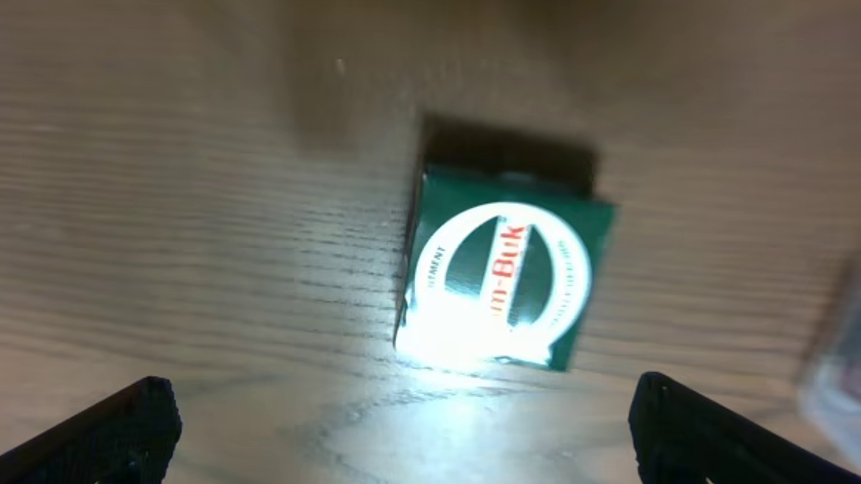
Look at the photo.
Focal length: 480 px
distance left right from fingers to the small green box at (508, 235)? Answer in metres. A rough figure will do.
right 0.04 m
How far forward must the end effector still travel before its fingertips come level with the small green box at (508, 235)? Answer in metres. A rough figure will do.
0.06 m
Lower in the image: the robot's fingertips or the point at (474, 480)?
the point at (474, 480)
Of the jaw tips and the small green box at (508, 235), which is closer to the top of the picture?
the small green box at (508, 235)
